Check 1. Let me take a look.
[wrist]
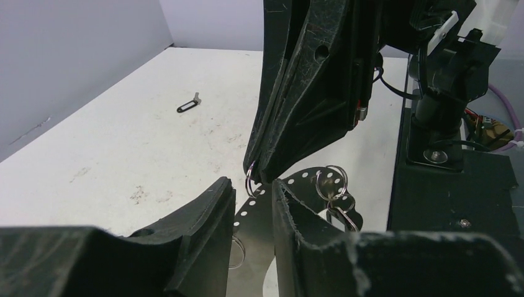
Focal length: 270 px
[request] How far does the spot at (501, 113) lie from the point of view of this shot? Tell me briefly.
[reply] It's roughly 17.3 inches from the lens.
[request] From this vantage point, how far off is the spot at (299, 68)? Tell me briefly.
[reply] About 6.1 inches from the camera.
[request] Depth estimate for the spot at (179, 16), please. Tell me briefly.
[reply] Depth: 33.4 inches.
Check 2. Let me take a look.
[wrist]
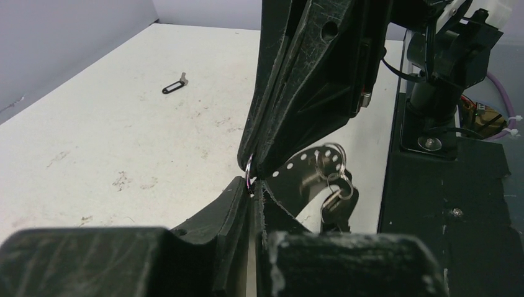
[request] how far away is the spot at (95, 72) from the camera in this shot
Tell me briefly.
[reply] It's 25.1 inches away.
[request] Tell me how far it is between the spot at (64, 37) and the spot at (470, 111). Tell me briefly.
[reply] About 33.7 inches, straight-line.
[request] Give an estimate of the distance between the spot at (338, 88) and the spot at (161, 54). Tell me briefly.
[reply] Around 24.6 inches.
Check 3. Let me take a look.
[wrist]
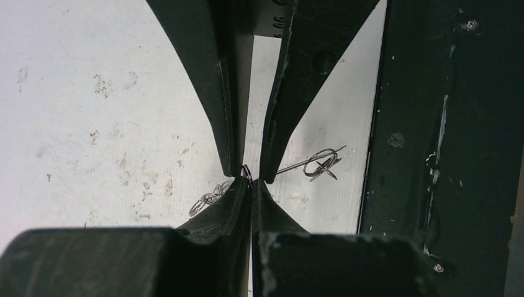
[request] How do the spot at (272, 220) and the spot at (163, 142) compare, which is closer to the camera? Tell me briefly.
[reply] The spot at (272, 220) is nearer.
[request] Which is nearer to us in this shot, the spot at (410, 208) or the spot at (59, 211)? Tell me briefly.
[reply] the spot at (410, 208)
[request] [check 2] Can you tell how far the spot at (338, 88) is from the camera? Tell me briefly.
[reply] Depth: 6.3 inches.
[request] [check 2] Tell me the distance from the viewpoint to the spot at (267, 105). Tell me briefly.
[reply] About 5.6 inches.
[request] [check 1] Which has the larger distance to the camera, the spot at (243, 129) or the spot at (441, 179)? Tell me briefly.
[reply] It's the spot at (243, 129).
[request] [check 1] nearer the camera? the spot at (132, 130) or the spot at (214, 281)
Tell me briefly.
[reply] The spot at (214, 281) is nearer.
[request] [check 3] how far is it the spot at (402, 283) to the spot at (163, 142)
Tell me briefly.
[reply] Roughly 13.5 inches in a straight line.
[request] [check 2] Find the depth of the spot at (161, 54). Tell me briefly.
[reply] 26.4 inches from the camera.
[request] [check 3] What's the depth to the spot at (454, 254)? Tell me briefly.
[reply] I'd say 10.3 inches.
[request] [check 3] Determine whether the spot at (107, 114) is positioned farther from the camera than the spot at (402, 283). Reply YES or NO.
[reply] YES
